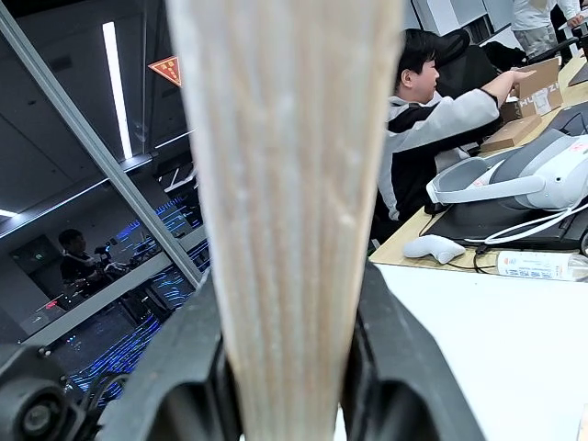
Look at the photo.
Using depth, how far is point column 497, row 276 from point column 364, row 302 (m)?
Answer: 0.470 m.
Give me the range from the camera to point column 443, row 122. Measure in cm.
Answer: 86.4 cm.
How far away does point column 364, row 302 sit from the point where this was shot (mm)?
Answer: 69 mm.
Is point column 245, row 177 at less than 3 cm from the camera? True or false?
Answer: False.
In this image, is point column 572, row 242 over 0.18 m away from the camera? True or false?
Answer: True.
